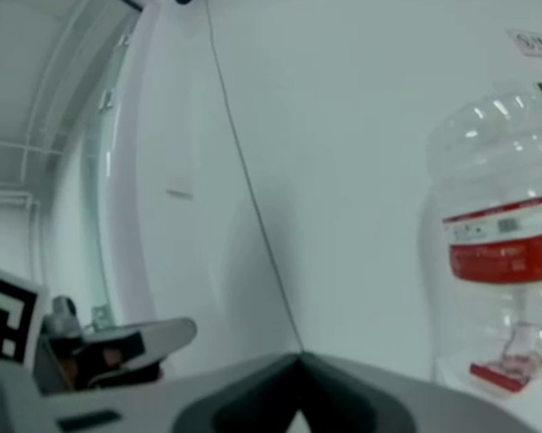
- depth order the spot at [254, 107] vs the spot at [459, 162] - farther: the spot at [254, 107]
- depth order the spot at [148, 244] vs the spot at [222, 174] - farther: the spot at [222, 174]
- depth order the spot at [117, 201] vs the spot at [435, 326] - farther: the spot at [117, 201]
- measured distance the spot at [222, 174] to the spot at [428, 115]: 0.572 meters
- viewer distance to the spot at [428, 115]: 0.380 meters
